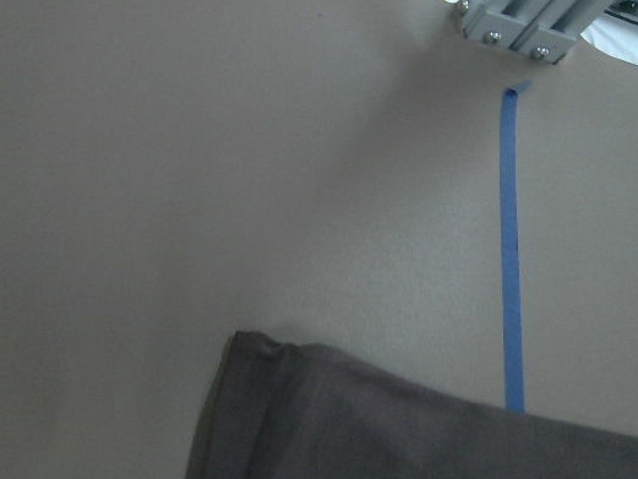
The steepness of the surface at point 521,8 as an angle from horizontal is 86°.
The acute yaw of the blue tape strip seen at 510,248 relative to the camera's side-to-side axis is 81°.
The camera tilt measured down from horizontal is 61°.
